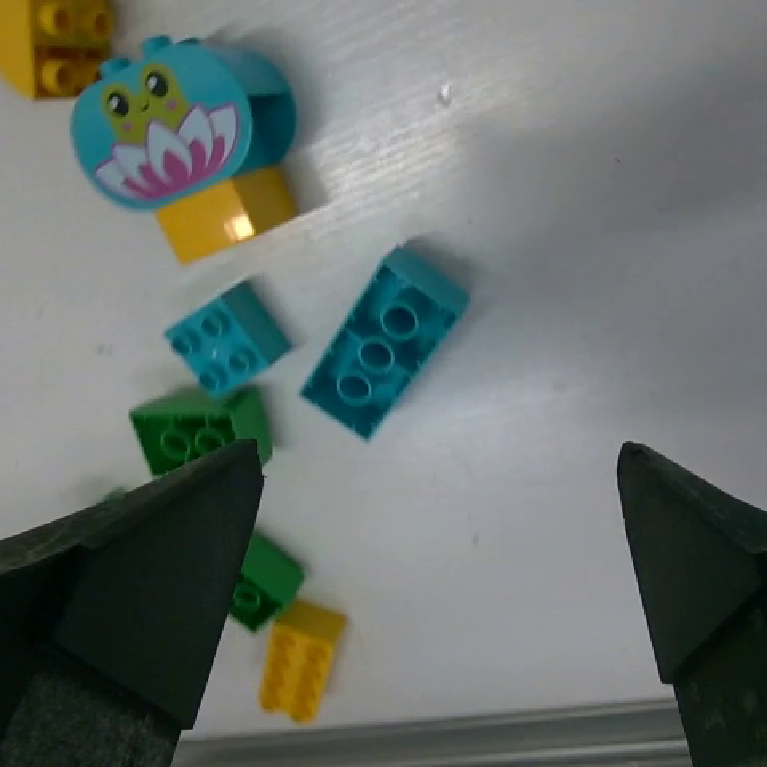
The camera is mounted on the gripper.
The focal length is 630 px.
Is the robot's tool lined up with the yellow brick at (226,214), allowing 5 cm of error? Reply YES or NO.
NO
to reach the yellow lego at (307,631) do the jaws go right? Reply YES or NO.
NO
Compute the lateral displacement of the green lego at (179,427) from the center of the fingertips. (in cm)
left by 10.7
What is the depth value of the yellow brick at (226,214)? (in cm) Just the number.
19.5
